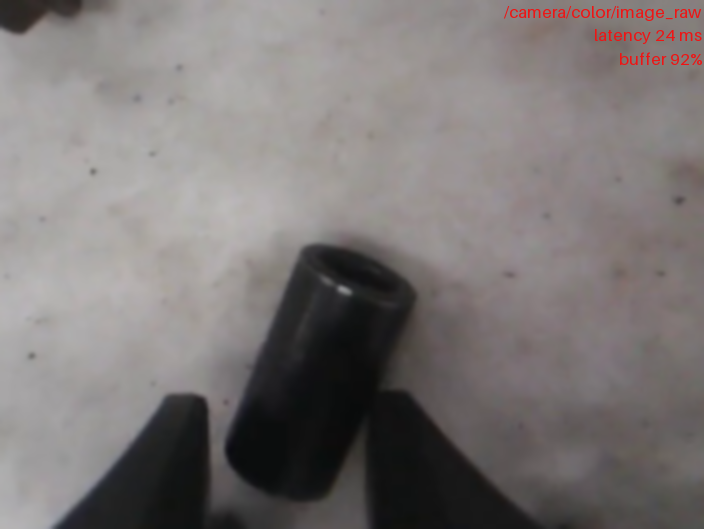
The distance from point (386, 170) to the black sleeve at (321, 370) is 1.2 inches.
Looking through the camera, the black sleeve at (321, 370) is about 4.3 inches away.
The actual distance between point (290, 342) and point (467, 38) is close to 1.9 inches.
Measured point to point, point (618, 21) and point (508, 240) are 1.3 inches apart.
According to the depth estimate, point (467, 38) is 4.3 inches from the camera.
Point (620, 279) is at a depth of 4.6 inches.
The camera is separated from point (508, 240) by 4.6 inches.
